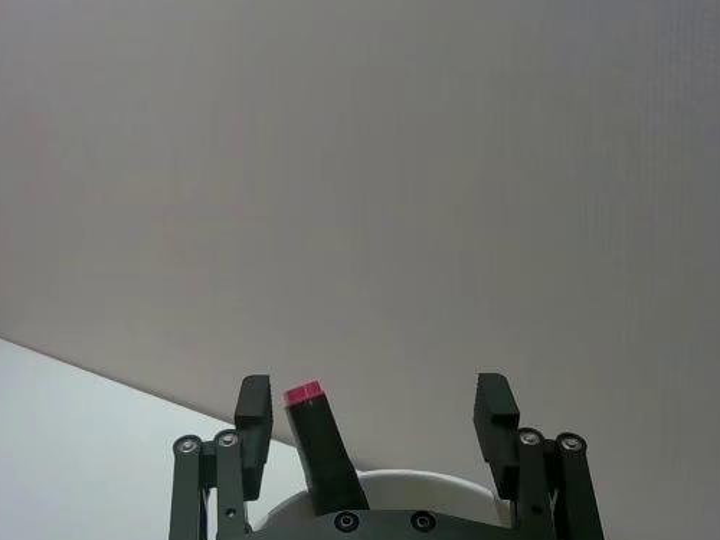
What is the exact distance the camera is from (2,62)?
0.557 meters

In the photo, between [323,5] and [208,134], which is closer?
[323,5]

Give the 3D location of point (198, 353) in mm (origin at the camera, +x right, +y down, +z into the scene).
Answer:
(-141, 73, 487)

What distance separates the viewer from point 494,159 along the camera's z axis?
0.282m

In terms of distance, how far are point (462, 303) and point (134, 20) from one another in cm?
32.3

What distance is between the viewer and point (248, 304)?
0.427 metres

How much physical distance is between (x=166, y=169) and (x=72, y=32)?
0.154m

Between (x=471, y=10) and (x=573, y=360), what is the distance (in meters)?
0.178

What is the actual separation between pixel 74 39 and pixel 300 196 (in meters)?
0.274

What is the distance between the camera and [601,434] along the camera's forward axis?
28.9 centimetres

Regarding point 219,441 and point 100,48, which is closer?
point 219,441

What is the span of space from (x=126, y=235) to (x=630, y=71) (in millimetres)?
423

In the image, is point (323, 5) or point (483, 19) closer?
point (483, 19)

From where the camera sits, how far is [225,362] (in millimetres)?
465

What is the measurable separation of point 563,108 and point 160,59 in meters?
0.297

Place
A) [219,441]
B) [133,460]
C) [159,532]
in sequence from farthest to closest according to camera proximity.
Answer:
[133,460] > [159,532] > [219,441]

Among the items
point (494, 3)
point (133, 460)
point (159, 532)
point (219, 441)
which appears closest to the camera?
point (219, 441)

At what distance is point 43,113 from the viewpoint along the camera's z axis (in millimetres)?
533

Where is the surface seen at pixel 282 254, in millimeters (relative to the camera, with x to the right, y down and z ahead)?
(-53, -11, 390)

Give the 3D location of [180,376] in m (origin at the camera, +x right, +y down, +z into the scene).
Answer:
(-0.165, 0.098, 0.513)

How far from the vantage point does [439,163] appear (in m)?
0.301

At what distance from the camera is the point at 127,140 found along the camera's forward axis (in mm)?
462

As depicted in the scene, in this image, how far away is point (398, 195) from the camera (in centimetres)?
32.2
